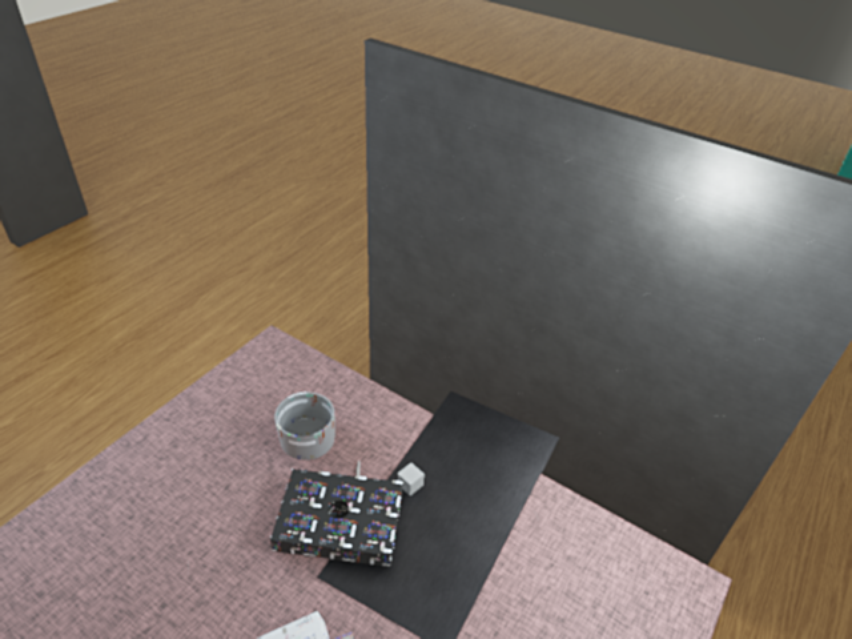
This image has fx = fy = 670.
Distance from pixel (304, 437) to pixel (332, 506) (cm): 12.9 centimetres
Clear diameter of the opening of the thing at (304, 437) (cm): 9.8 centimetres
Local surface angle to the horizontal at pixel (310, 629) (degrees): 11 deg
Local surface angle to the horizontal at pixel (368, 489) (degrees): 0 deg
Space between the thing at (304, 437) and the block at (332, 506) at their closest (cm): 4.3 centimetres
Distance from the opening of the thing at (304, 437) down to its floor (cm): 6.6 centimetres
